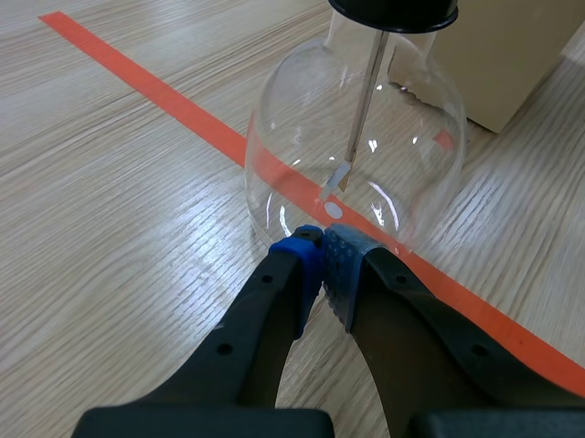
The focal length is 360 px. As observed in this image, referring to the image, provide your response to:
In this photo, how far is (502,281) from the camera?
0.19 metres

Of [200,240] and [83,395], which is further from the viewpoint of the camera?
[200,240]

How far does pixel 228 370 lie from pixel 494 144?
0.858 feet

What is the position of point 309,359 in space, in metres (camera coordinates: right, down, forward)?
(0.006, 0.058, 0.157)

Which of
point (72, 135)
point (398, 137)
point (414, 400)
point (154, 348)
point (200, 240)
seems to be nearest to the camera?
point (414, 400)

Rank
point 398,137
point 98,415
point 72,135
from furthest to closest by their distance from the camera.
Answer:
point 72,135 → point 398,137 → point 98,415

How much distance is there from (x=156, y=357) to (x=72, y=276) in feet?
0.19

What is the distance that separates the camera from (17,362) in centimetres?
14.5

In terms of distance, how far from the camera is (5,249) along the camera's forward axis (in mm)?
173

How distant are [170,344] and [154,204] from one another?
0.259 ft

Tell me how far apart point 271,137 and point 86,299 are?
0.11 meters

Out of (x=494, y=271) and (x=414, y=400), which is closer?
(x=414, y=400)

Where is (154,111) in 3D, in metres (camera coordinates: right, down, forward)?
(-0.095, -0.077, 0.240)

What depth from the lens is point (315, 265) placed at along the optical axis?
116 mm

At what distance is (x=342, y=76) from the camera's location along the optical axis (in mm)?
115

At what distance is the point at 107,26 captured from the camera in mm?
298

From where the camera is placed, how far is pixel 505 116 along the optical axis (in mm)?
248

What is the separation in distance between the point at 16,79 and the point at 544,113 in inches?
15.53

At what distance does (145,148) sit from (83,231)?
65 millimetres

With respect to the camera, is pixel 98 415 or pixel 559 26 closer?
pixel 98 415

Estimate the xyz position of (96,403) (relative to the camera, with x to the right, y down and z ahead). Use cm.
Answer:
(-7.8, 6.9, 13.9)

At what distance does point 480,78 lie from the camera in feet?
0.80

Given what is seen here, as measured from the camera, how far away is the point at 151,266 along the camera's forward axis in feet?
0.57
